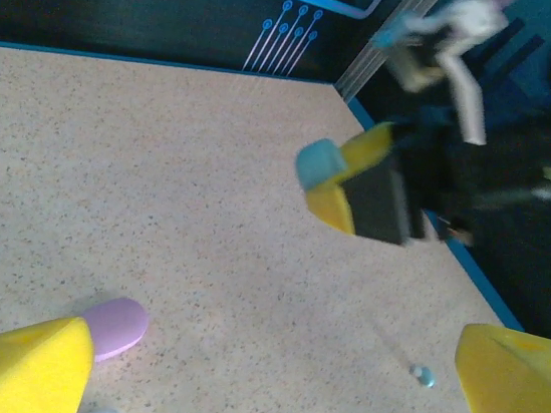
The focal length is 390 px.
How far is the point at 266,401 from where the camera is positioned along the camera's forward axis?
363mm

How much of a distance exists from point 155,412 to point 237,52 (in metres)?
0.552

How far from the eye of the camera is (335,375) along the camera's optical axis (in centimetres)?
41.8

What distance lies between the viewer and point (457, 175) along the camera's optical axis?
204 mm

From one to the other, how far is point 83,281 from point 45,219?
0.070 m

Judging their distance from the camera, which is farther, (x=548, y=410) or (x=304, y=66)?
(x=304, y=66)

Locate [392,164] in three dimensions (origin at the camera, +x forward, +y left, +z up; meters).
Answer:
(0.218, -0.065, 0.023)

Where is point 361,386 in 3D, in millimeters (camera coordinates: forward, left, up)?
(427, -93, -195)

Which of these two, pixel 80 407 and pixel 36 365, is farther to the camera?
pixel 80 407

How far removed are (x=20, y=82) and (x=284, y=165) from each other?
0.346 m

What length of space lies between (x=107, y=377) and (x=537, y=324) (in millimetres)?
674

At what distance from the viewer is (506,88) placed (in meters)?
0.652

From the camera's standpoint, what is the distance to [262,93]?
26.26 inches

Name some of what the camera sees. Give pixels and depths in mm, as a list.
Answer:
- pink case [112,328]: 307 mm

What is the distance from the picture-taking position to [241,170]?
1.732ft

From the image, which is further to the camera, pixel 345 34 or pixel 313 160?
pixel 345 34

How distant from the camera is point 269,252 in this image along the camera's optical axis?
47.0 cm

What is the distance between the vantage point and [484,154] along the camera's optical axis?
0.216m
